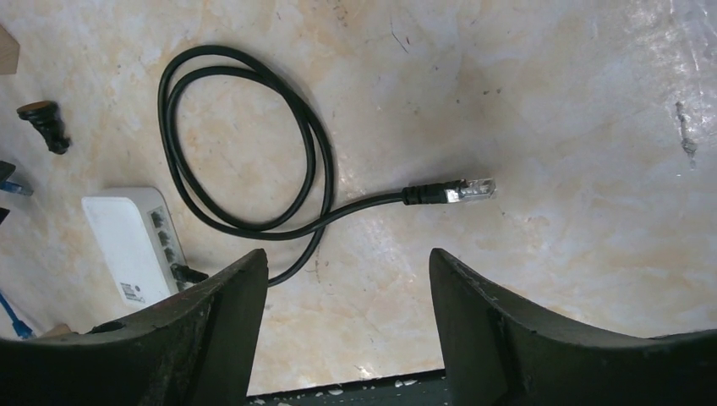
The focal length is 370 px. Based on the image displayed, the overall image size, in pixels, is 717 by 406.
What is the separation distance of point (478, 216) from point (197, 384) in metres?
0.15

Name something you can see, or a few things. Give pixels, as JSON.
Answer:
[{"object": "black cable", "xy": [246, 136]}]

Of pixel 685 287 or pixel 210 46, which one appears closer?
pixel 685 287

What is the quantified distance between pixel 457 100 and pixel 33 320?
60.3cm

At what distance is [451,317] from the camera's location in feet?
0.38

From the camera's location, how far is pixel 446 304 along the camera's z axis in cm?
12.2

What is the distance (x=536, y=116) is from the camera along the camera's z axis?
0.523 feet

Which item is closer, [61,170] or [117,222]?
[117,222]

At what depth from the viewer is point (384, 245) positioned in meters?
0.22

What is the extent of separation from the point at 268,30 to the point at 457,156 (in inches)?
4.74

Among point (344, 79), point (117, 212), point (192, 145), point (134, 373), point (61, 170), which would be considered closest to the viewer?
point (134, 373)

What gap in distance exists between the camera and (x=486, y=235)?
18.9 centimetres

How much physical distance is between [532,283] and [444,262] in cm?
8.9

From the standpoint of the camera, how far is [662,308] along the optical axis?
0.550ft

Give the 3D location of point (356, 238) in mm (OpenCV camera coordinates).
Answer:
(-2, 20, 222)

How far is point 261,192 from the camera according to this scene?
0.781ft

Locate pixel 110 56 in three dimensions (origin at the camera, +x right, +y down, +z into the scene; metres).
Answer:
(-0.170, -0.102, 0.247)

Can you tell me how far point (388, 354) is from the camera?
24.8 centimetres
